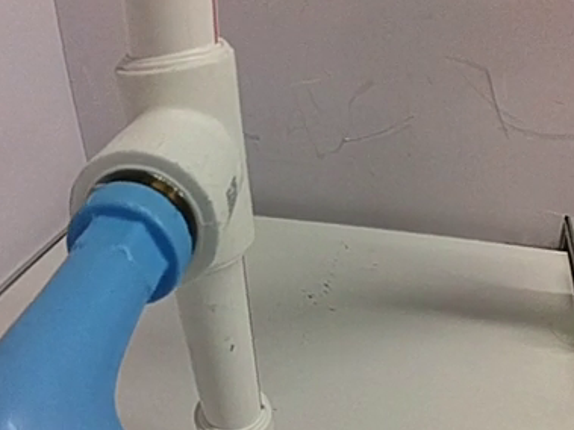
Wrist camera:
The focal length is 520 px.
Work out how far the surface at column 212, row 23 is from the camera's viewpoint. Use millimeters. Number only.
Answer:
133
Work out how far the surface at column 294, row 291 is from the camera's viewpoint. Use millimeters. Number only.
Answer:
577
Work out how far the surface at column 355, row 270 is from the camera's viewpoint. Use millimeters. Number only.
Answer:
602
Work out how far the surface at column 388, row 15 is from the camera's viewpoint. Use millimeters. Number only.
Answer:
575
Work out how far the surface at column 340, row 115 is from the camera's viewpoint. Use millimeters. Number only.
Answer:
654
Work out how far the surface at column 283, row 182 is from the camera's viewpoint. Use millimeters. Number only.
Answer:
726
